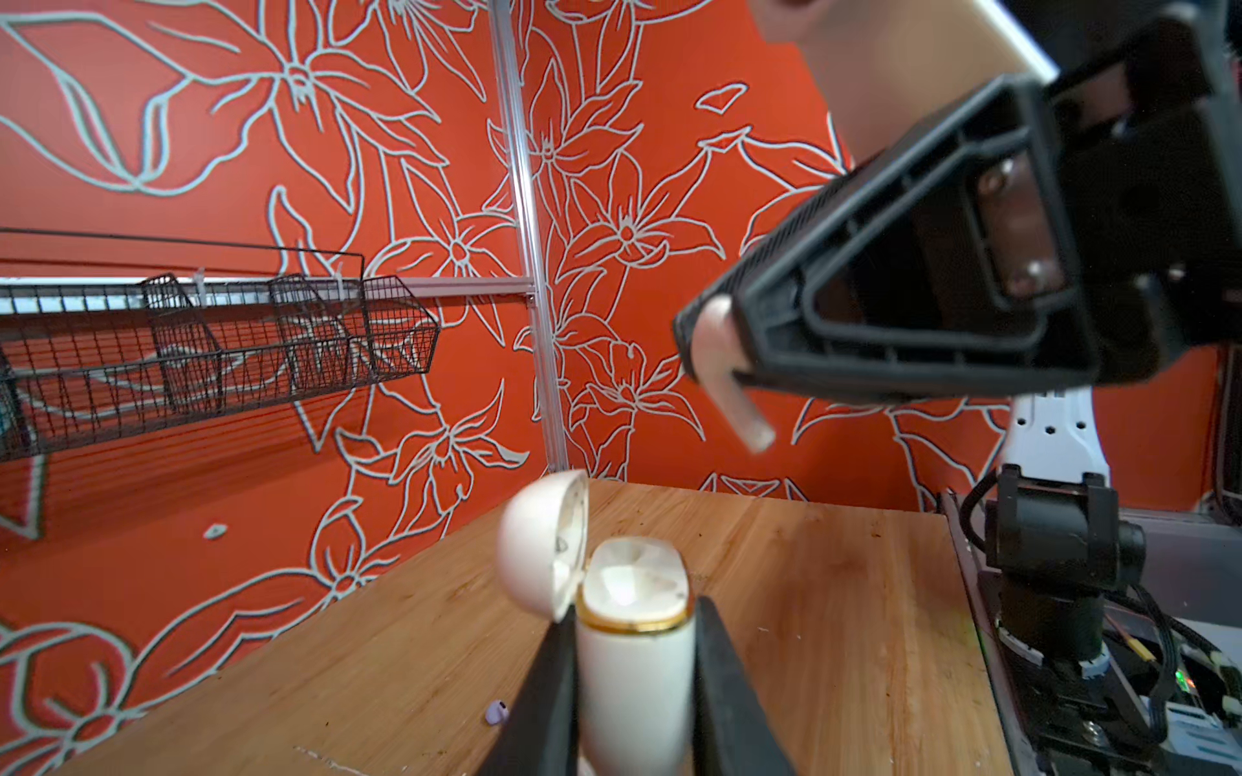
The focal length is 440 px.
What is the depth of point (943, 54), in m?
0.116
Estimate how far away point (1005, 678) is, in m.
0.348
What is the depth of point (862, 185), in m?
0.089
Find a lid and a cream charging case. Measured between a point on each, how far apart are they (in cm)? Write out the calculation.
Lid: pixel (541, 544), depth ≈ 7.5 cm
Cream charging case: pixel (634, 671), depth ≈ 6.9 cm
Gap in the image plane ≈ 2.3 cm
Depth gap = 7.5 - 6.9 = 0.6 cm
Straight-line distance = √(gap in the image plane² + depth gap²) = √(2.3² + 0.6²) = 2.4 cm
